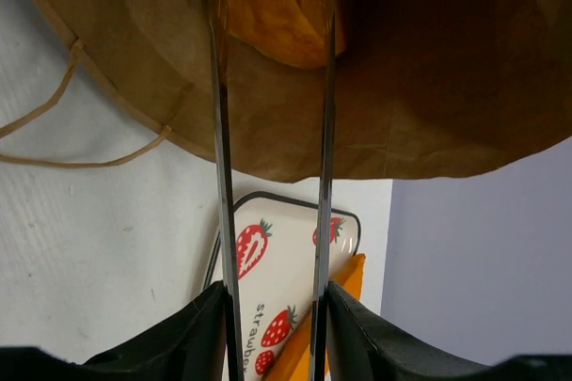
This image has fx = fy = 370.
How far is it, along the gripper's heading, from the fingertips to the strawberry-print tray at pixel [276, 226], in centimeters? Answer: 17.3
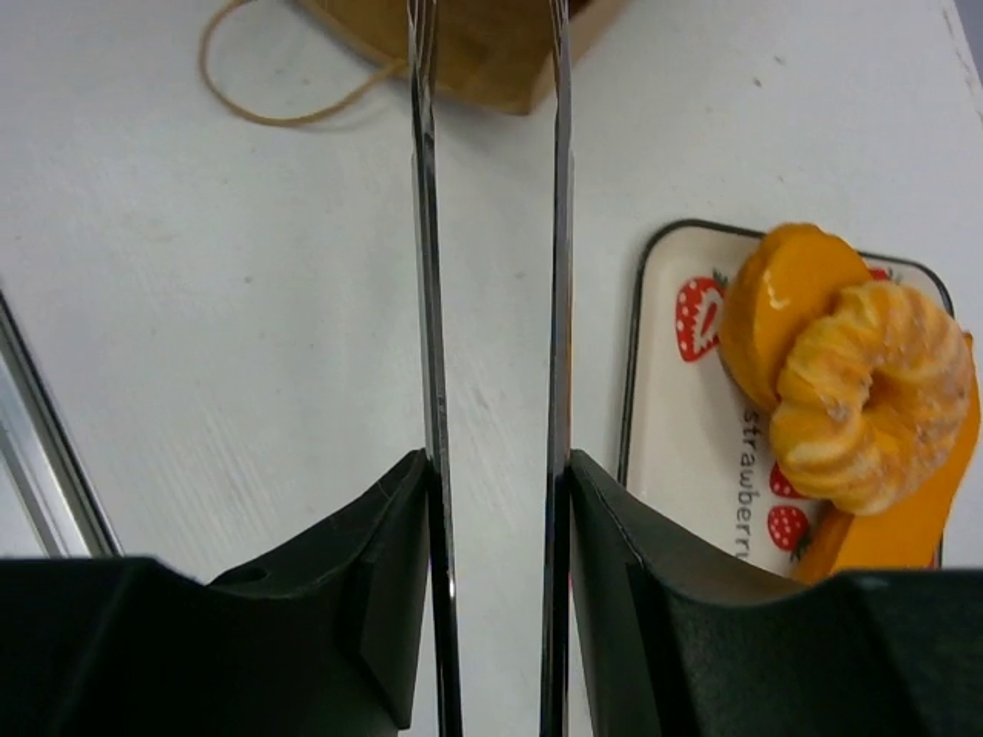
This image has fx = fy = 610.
How far is it, along the gripper's heading, from the fingertips to the tray at pixel [698, 461], in centimeters? Answer: 13.5
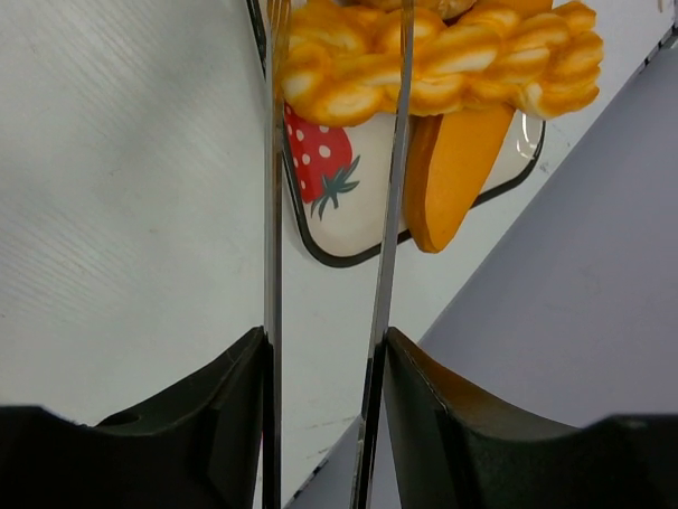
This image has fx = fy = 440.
How far is it, along the gripper's heading, from the fingertips to the bread at pixel [452, 8], in centimeters? Answer: 21.0
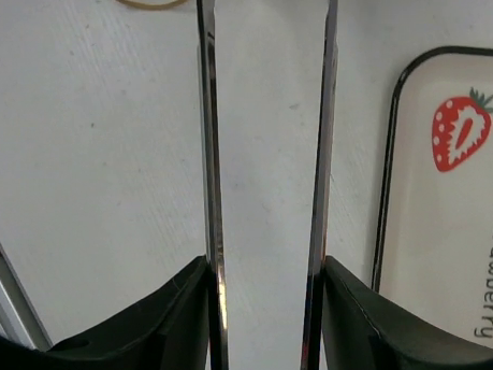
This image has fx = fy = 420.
How far is it, along the gripper's heading, from the fingertips to the strawberry tray at pixel [491, 223], in centimeters? Answer: 12.4
